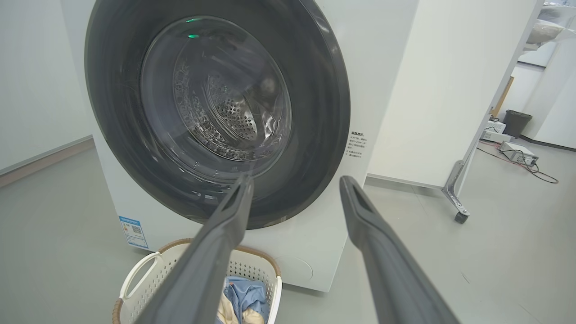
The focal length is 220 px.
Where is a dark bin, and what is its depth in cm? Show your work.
Pixel: (515, 122)
Edges: (503, 119), (524, 127)
Apparent size = sqrt((524 - 503)^2 + (127 - 119)^2) = 22 px
True size: about 23.3 cm
Depth = focal length * true size / apparent size = 220 * 23.3 / 22 = 233.0 cm
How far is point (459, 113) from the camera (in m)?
0.90
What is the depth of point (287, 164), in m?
0.39
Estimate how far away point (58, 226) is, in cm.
67.5
